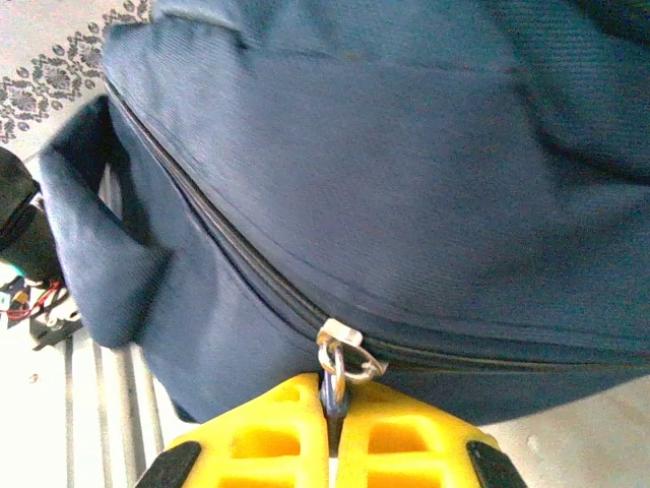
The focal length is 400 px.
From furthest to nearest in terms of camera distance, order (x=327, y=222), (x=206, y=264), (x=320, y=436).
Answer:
(x=206, y=264) > (x=327, y=222) > (x=320, y=436)

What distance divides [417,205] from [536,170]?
0.024 m

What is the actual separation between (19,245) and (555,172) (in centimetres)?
43.4

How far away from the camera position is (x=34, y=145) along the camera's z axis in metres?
0.621

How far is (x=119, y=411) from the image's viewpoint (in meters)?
0.297

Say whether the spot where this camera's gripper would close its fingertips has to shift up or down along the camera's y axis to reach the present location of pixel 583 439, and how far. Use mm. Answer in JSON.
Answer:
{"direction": "down", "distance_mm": 58}

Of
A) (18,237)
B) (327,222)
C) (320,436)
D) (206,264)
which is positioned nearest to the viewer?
(320,436)

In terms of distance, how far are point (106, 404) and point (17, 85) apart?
0.518 metres

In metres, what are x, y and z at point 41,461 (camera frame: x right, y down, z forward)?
(-0.214, 0.160, 0.298)

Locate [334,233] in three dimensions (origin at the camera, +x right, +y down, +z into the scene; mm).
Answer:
(2, -3, 86)

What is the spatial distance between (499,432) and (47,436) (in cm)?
32.9

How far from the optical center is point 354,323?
0.268ft

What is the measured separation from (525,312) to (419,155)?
0.125 ft

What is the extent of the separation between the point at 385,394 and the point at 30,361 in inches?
15.93

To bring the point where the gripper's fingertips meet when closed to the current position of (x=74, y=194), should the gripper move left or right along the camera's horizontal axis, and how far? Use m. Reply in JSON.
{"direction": "left", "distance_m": 0.084}

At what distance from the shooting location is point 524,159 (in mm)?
77

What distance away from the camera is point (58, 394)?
1.080 feet

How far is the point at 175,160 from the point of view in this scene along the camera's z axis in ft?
0.358

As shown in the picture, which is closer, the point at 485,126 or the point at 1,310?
the point at 485,126

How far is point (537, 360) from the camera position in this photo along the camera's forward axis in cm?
8.0

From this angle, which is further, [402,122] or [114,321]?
[114,321]

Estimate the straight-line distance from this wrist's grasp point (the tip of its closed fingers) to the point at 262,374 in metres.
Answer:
0.017

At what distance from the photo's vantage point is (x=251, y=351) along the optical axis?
0.100m

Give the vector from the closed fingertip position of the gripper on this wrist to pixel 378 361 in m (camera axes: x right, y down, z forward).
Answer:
(0.010, -0.012, -0.012)

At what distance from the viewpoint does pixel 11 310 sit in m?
0.407

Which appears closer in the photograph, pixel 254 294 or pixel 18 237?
pixel 254 294

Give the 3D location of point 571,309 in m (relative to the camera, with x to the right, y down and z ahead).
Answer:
(0.049, 0.012, 0.080)
